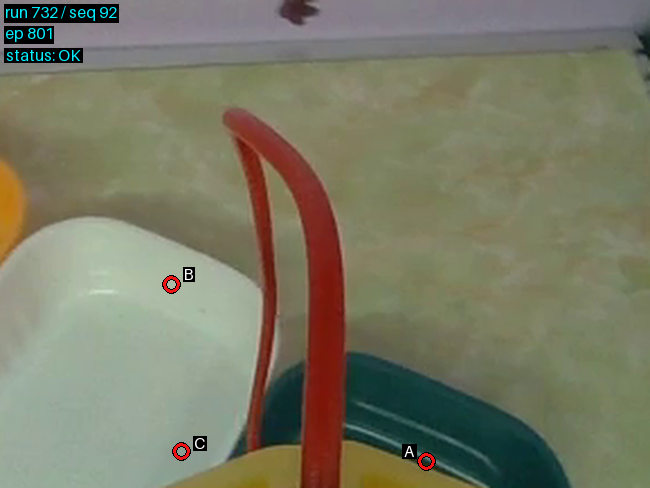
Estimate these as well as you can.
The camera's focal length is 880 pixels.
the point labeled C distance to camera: 0.50 m
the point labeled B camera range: 0.53 m
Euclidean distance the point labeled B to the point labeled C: 0.10 m
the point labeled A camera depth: 0.52 m
